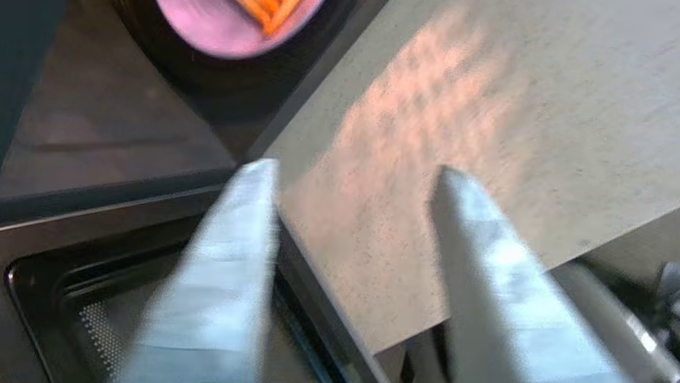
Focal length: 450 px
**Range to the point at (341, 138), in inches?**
It's 16.7 in away.

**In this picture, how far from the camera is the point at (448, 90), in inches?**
14.6 in from the camera.

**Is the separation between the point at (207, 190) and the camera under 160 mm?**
No.

